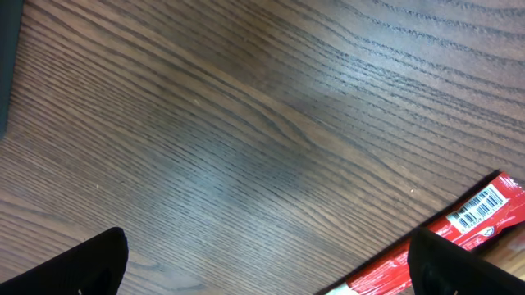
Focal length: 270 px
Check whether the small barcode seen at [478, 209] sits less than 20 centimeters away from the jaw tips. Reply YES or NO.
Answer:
YES
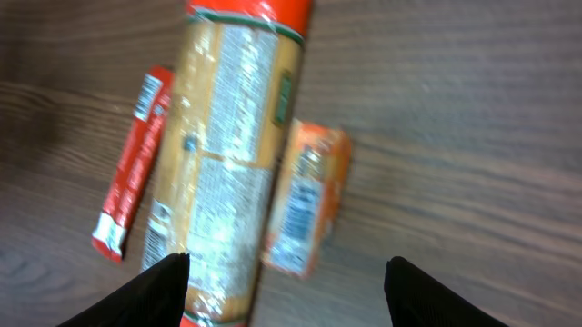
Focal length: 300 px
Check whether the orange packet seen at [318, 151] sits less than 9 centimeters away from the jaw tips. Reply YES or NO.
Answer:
YES
